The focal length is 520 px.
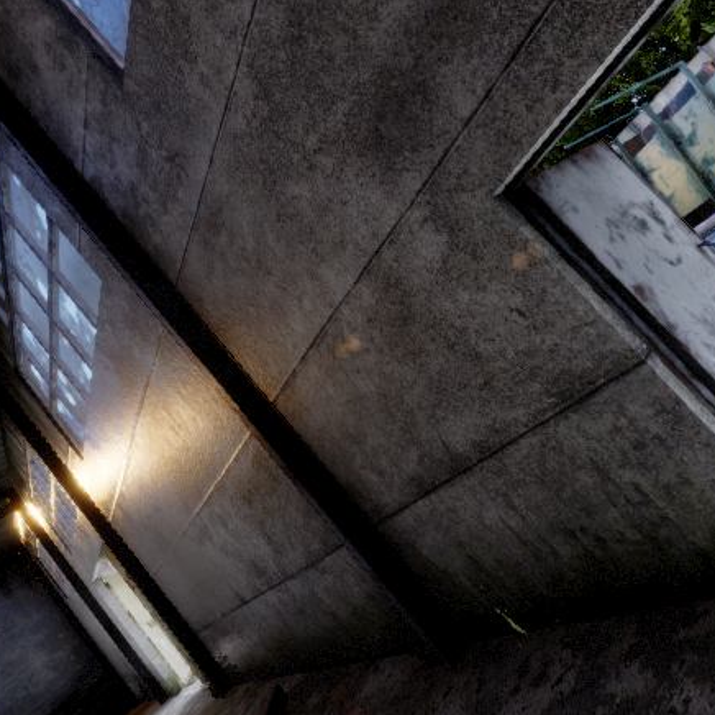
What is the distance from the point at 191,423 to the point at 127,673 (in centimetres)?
1958

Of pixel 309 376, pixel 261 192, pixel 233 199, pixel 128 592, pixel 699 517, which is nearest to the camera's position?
pixel 699 517

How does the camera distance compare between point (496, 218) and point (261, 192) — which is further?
point (261, 192)

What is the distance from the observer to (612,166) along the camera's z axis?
2.92 m

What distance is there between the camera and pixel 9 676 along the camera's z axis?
22.4 meters

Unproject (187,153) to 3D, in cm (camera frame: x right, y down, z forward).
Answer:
(-117, -144, 373)

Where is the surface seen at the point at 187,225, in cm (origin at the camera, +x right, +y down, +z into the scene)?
(-129, -104, 418)

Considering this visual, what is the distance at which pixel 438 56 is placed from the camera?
7.07ft

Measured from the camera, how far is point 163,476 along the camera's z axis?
7.59 m

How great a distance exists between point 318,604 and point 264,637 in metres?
2.42

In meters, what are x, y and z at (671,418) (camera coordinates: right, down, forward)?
(1.42, 0.28, 2.24)

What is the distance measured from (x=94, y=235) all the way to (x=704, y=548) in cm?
498

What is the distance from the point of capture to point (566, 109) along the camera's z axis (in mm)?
1929

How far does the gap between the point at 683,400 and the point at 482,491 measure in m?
1.49

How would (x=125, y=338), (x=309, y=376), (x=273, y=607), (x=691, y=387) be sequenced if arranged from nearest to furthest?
(x=691, y=387) → (x=309, y=376) → (x=125, y=338) → (x=273, y=607)

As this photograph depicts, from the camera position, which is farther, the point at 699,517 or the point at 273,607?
the point at 273,607

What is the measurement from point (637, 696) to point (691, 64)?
17.8 m

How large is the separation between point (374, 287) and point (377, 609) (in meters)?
3.44

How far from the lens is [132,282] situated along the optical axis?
15.5 ft

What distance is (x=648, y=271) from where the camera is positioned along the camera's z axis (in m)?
2.46

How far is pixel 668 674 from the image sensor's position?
8.02 feet

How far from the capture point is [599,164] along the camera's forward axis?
9.37ft

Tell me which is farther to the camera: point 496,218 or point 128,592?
point 128,592
